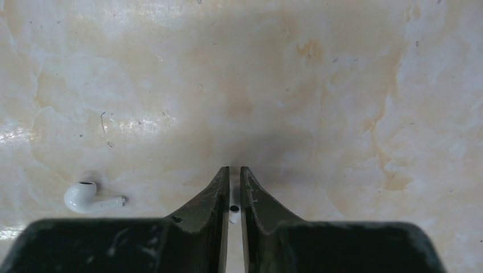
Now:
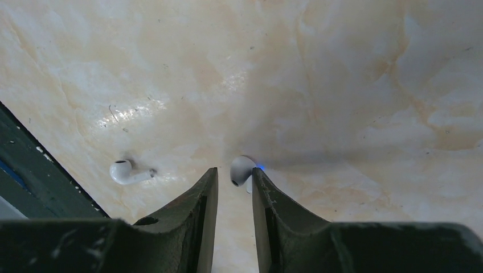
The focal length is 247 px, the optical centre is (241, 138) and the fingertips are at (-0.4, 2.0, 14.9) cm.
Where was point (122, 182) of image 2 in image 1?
[80, 210]
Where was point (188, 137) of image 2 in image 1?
[190, 161]
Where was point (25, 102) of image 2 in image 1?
out of view
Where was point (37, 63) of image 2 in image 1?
[16, 39]
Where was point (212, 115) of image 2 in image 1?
[228, 141]
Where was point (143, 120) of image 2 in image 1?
[143, 136]
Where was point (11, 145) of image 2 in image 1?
out of view
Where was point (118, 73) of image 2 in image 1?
[138, 80]
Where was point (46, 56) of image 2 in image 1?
[40, 35]
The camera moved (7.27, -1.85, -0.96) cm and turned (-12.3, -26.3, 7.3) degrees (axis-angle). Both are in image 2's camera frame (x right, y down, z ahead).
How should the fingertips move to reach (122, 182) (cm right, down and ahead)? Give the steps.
Match in image 1: (80, 210)
Lens distortion: small
Corrected for the turn = (80, 210) rotated by (12.3, 26.3, -7.3) degrees = (220, 158)
Shift in x = 220 − 122 = 98 px
Pixels from centre = 220 − 241 = -21 px
Depth = (focal length × move right − pixels from centre × move ahead) ÷ shift = (247 × 7.27 − (-21) × (-0.96)) ÷ 98 = (1795.69 − 20.16) ÷ 98 = 1775.53 ÷ 98 = 18.1 cm
Right of the camera = (x − centre x) × depth ÷ focal length = (122 − 241) × 18.1 ÷ 247 = -8.7 cm
Down from the camera = (y − centre y) × depth ÷ focal length = (182 − 138) × 18.1 ÷ 247 = 3.2 cm
From the fingertips = (right, down, depth) − fingertips = (-8.7, 3.2, 18.1) − (-0.4, 2.0, 14.9) = (-8.3, 1.2, 3.2) cm
Would closing now pinch that exact spot? no
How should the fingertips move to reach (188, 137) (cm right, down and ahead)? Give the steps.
Match in image 1: (190, 161)
Lens distortion: small
Corrected for the turn = (190, 161) rotated by (12.3, 26.3, -7.3) degrees = (306, 106)
Shift in x = 306 − 188 = 118 px
Pixels from centre = 306 − 241 = 65 px
Depth = (focal length × move right − pixels from centre × move ahead) ÷ shift = (247 × 7.27 − 65 × (-0.96)) ÷ 118 = (1795.69 − (-62.4)) ÷ 118 = 1858.09 ÷ 118 = 15.7 cm
Right of the camera = (x − centre x) × depth ÷ focal length = (188 − 241) × 15.7 ÷ 247 = -3.4 cm
Down from the camera = (y − centre y) × depth ÷ focal length = (137 − 138) × 15.7 ÷ 247 = -0.1 cm
From the fingertips = (right, down, depth) − fingertips = (-3.4, -0.1, 15.7) − (-0.4, 2.0, 14.9) = (-3.0, -2.1, 0.8) cm
Would closing now pinch that exact spot? no
